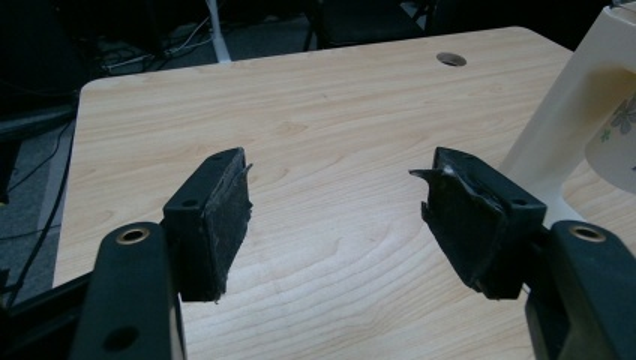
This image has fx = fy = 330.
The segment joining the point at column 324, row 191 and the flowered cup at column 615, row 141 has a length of 220 mm.
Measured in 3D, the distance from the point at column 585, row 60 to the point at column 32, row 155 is 1664 mm.
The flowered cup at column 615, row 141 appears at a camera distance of 203 mm.
